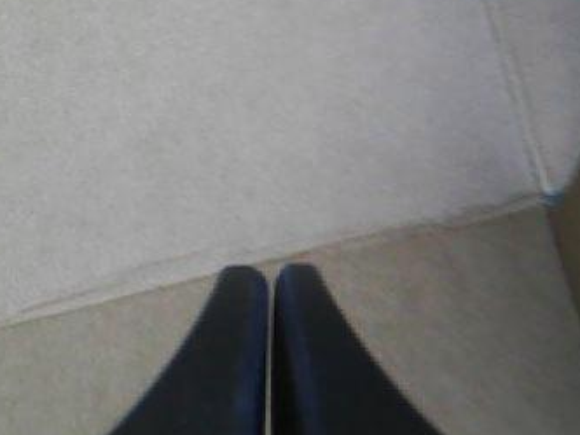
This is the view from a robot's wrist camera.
does the camera sit more than 20 centimeters from the surface at (21, 124)
(Y/N)
Answer: Y
depth of the surface at (350, 126)
Use centimetres. Roughly is fine. Number only.
Answer: 24
In this picture, how far from the camera is the surface at (200, 250) in centimetres? Roughly is fine. Number only.
Answer: 25
What's the camera depth reading for the surface at (262, 194) in centimetres? Roughly is fine. Number only.
Answer: 25
